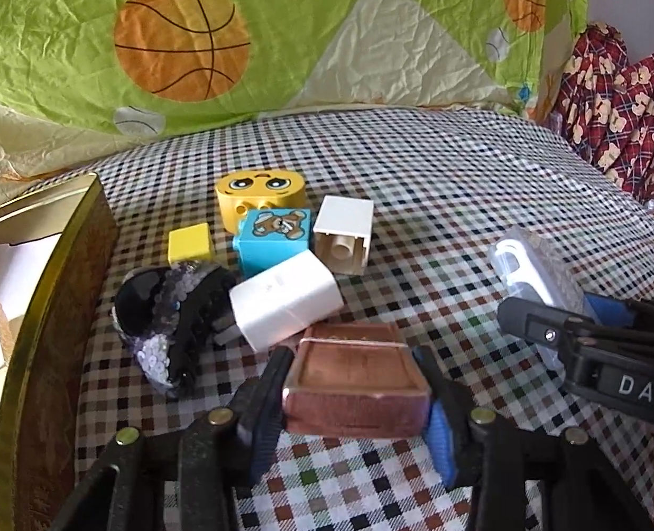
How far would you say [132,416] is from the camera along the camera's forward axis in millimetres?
121

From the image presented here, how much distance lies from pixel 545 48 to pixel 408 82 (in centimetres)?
38.4

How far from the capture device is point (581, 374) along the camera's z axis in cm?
7.6

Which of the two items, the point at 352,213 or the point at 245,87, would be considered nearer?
the point at 352,213

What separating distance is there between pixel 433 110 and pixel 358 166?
254 mm

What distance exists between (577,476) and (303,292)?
0.378 feet

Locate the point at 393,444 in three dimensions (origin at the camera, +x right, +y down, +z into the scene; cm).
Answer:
(2.7, 7.6, 12.0)

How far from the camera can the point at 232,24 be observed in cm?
27.2

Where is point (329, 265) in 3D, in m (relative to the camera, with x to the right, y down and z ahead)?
(0.002, 0.000, 0.190)

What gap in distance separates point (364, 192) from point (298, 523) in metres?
0.24

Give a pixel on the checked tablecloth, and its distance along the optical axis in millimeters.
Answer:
(467, 206), 255 millimeters

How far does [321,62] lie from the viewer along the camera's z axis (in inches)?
13.65

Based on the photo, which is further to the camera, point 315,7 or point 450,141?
point 450,141

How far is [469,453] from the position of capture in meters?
0.06

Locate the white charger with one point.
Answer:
[285,299]

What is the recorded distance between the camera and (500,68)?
43.0 cm

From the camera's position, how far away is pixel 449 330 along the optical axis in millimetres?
163

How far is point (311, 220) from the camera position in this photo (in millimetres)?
184

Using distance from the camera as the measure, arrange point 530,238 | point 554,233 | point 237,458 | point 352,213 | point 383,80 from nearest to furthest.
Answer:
point 237,458 < point 530,238 < point 352,213 < point 554,233 < point 383,80
